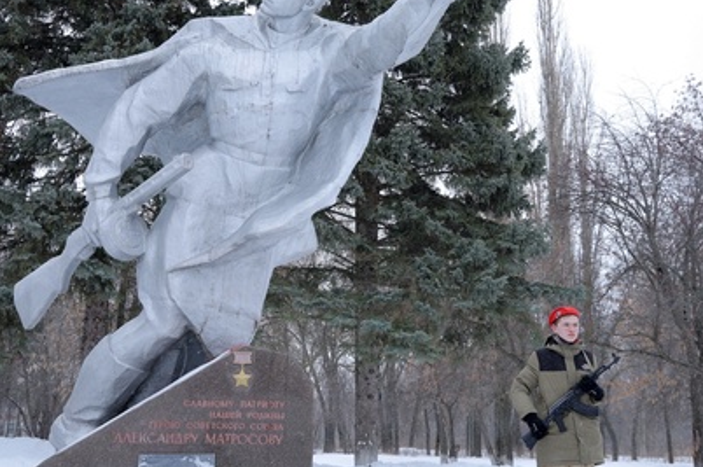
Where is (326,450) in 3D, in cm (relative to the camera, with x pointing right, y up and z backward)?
(-102, -875, -3334)

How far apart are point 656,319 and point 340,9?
7.03m

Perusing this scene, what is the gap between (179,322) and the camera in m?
5.09

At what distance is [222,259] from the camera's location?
16.4ft

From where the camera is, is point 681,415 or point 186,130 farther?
point 681,415

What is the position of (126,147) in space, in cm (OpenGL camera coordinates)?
(-137, 52, -505)

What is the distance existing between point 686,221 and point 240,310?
10.1 meters

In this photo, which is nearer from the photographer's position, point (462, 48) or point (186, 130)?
point (186, 130)

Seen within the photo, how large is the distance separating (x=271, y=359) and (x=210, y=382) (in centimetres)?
38

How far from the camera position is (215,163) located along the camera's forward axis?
16.6 feet

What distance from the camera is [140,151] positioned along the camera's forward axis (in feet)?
17.1

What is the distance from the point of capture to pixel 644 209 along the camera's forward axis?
1332 centimetres

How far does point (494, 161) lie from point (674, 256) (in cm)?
373

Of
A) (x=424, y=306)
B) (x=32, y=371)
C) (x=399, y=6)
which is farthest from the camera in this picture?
(x=32, y=371)

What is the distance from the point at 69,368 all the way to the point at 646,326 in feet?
57.2

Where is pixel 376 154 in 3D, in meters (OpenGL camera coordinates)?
(0.37, 1.15, -12.11)

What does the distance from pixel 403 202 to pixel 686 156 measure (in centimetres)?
483

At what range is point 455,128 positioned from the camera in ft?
41.8

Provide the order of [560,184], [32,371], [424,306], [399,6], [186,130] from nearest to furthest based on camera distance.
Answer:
[399,6] → [186,130] → [424,306] → [560,184] → [32,371]

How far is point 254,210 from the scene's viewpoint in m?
5.06

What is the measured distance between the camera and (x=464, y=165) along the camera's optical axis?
12.5m

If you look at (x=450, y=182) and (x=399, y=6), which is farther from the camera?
(x=450, y=182)

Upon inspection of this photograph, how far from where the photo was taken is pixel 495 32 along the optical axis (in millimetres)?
22504
